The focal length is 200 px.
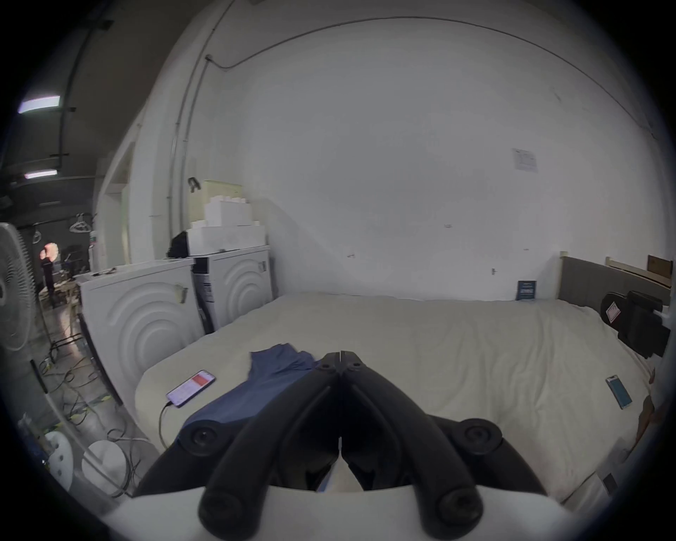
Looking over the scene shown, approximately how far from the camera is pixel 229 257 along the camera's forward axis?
1032 mm

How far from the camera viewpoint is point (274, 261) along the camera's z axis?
1559 mm

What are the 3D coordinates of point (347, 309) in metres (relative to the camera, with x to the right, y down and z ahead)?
(0.048, 0.202, 1.042)

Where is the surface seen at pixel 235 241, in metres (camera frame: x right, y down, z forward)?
(-0.640, -0.184, 1.132)

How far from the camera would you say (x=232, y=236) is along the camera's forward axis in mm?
1104

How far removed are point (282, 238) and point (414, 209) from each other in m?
0.983

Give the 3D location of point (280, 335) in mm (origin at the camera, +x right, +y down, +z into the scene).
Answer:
(-240, 263, 779)

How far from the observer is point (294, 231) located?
1.459 meters

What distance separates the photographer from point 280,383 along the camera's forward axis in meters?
0.491

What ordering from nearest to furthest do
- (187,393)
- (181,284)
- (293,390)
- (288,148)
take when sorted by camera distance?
(293,390) < (187,393) < (181,284) < (288,148)

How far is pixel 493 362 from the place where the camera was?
18.92 inches

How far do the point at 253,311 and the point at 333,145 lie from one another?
1224 mm

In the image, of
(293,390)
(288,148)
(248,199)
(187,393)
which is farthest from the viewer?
(248,199)

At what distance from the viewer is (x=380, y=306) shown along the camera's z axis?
106.8 centimetres

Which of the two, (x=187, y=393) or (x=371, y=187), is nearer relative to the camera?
(x=187, y=393)

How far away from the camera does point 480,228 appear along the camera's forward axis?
1.067 meters

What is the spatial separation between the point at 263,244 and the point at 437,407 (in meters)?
1.417

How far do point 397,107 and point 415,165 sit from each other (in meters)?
0.477

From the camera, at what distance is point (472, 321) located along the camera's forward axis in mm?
786

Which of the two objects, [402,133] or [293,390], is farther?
[402,133]

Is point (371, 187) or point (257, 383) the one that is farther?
point (371, 187)

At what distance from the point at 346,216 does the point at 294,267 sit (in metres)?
0.553

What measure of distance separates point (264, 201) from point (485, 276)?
1.730 meters
